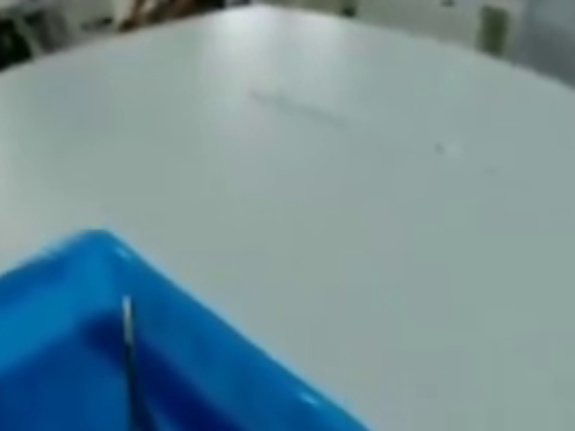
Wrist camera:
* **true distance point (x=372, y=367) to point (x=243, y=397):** 8.1 centimetres
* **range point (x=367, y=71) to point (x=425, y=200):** 34.8 centimetres
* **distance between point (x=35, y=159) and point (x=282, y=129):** 24.3 centimetres
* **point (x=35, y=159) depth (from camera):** 37.7 centimetres
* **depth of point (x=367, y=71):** 64.9 centimetres
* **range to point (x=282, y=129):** 45.0 centimetres
